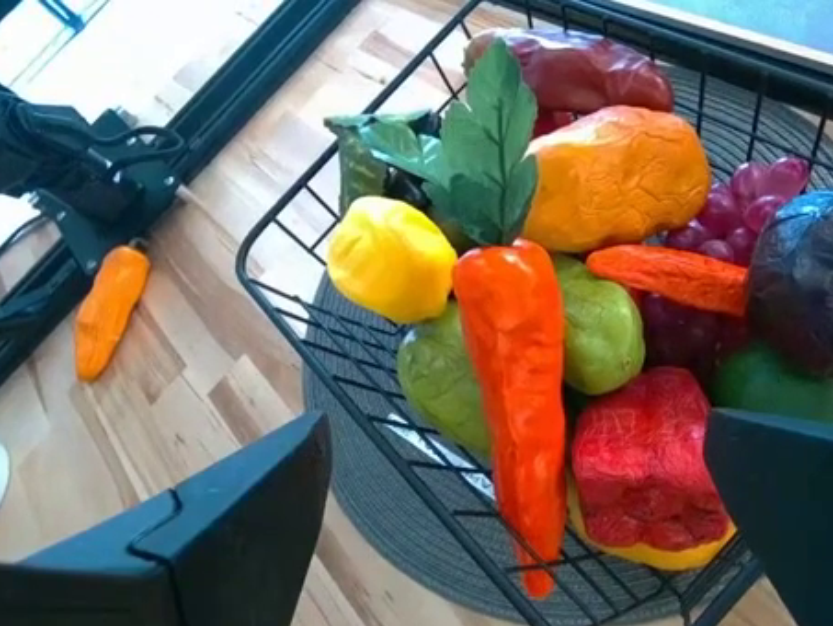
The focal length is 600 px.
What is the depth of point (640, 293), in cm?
26.3
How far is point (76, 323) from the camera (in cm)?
51.9
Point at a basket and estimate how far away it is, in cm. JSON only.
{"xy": [344, 359], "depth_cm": 42.0}
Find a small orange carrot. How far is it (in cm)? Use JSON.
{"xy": [109, 310], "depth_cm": 51.7}
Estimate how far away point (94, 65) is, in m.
0.771
